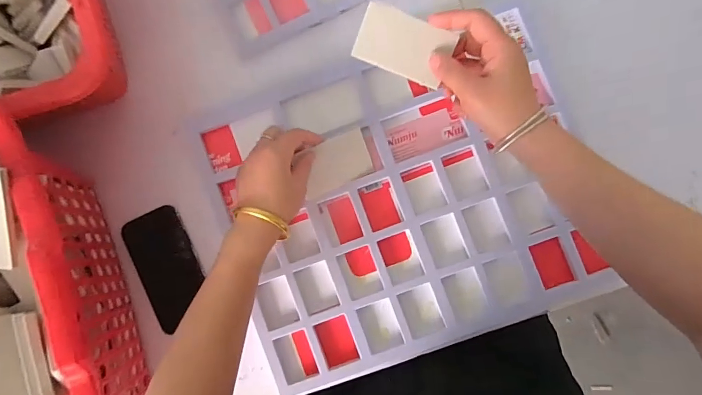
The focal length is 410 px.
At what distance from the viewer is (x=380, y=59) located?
398 millimetres

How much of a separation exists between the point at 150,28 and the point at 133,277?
0.332m

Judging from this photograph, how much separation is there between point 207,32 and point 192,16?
3.1 centimetres

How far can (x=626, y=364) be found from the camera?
113.6 centimetres

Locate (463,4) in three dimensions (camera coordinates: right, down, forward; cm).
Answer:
(13.8, -23.6, 52.4)

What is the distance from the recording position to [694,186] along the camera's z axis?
0.508 metres

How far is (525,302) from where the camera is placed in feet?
1.553

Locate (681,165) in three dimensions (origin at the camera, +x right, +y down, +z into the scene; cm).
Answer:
(41.0, -3.9, 53.2)

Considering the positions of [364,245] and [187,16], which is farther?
[187,16]

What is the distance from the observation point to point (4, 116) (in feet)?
1.128

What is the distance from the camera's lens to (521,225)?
0.480 m

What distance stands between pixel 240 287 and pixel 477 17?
1.045 feet

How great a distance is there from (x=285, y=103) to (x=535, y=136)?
28.2 cm

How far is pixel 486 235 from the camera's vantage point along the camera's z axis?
1.586ft

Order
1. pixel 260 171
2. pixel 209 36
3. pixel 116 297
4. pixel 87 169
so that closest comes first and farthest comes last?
1. pixel 260 171
2. pixel 116 297
3. pixel 87 169
4. pixel 209 36

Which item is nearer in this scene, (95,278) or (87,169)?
(95,278)

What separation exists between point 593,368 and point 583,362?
0.028m

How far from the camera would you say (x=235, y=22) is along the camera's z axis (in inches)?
20.55

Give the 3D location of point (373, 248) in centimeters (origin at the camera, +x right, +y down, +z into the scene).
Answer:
(2.6, 6.0, 48.1)

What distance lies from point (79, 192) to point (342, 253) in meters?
0.310

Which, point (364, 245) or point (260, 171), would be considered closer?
point (260, 171)

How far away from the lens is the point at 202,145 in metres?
0.499

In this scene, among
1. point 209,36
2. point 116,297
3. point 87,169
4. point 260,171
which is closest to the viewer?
point 260,171
